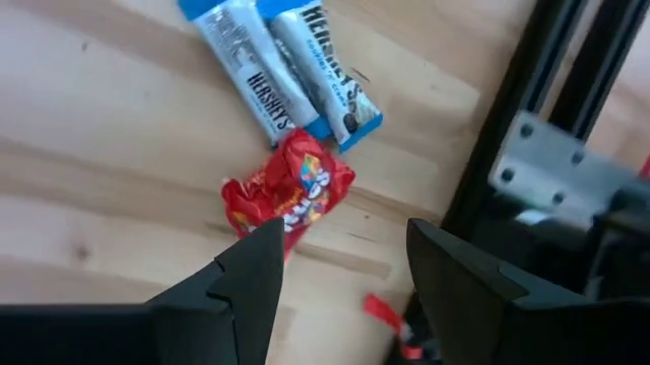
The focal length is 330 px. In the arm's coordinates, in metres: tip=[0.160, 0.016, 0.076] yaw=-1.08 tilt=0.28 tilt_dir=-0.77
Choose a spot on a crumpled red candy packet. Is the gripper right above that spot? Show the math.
Crumpled red candy packet: at (289, 193)
Spot straight below the gripper: (311, 184)
Offset right in the picture ≈ -0.011 m
Offset up in the picture ≈ -0.004 m
Picture right, in the arm's axes = (cos(yaw), sin(yaw)) = (cos(-1.08), sin(-1.08)) = (0.471, -0.882)
Picture up, in the arm's axes = (-sin(yaw), cos(yaw)) = (0.882, 0.471)
Move = offset right × picture right + offset up × picture up = -0.011 × (0.471, -0.882) + (-0.004) × (0.882, 0.471) = (-0.009, 0.008) m
Target = tip + move = (0.160, 0.016) + (-0.009, 0.008) = (0.151, 0.024) m
Distance to move = √((-0.009)² + 0.008²) = 0.012 m
Lined up (within 0.02 m)? 0.012 < 0.02, so yes
